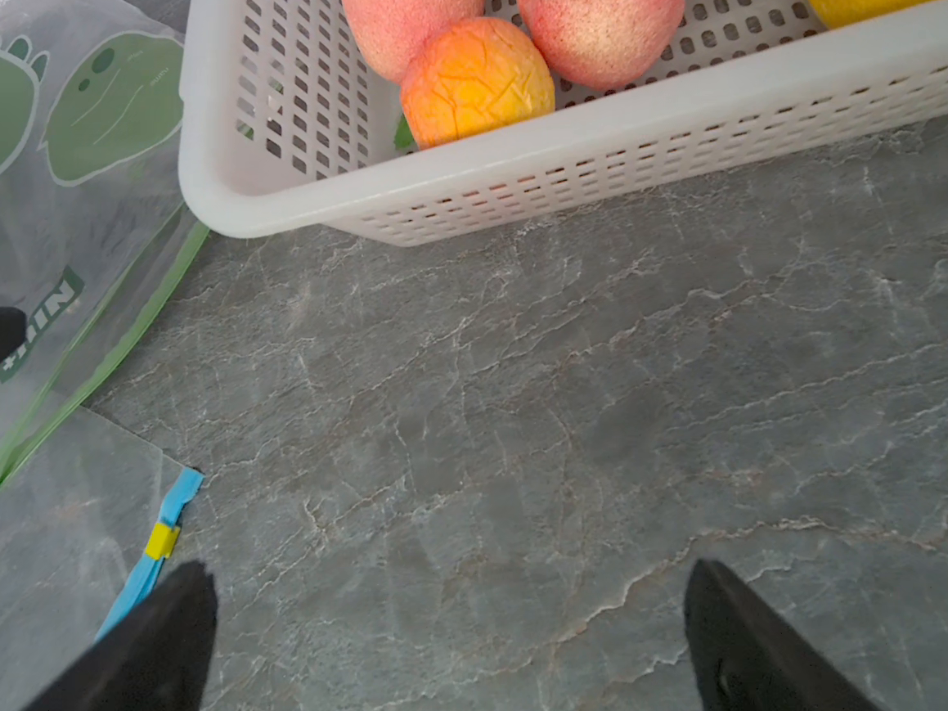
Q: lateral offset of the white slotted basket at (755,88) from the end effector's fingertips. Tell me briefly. Roughly 3.0 inches right.
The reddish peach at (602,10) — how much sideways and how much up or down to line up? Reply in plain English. 2.3 inches right and 3.2 inches up to line up with the reddish peach at (602,10).
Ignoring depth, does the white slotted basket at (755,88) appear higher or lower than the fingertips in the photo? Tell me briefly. In the photo, the white slotted basket at (755,88) appears higher than the fingertips.
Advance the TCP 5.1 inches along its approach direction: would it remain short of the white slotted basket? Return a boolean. false
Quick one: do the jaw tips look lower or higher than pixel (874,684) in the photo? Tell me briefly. In the photo, the jaw tips appear higher than pixel (874,684).
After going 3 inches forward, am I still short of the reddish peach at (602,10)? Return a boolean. true
